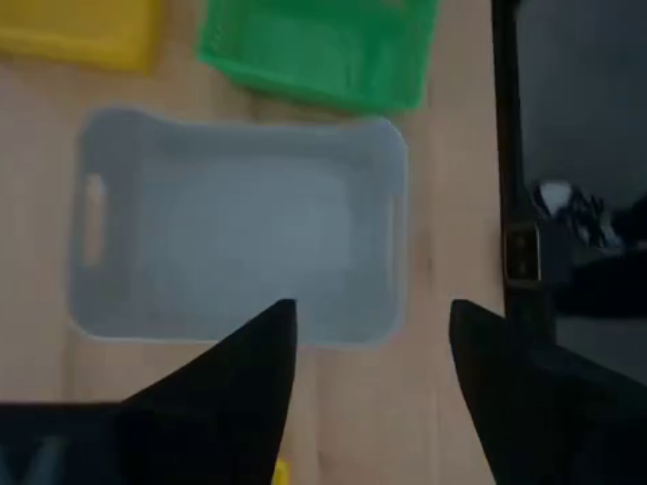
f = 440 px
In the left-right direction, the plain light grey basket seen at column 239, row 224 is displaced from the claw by 88 mm to the left.
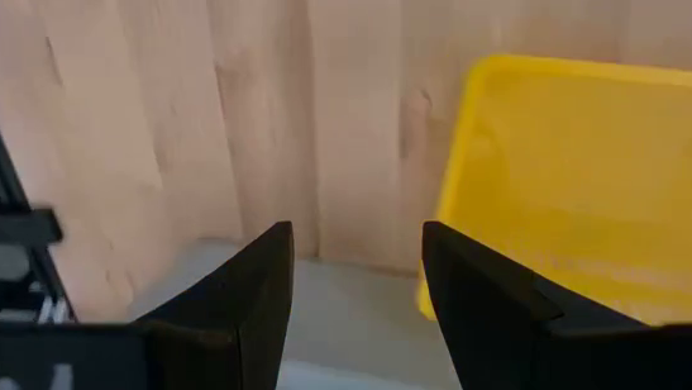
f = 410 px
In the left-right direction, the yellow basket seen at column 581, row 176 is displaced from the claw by 113 mm to the right.
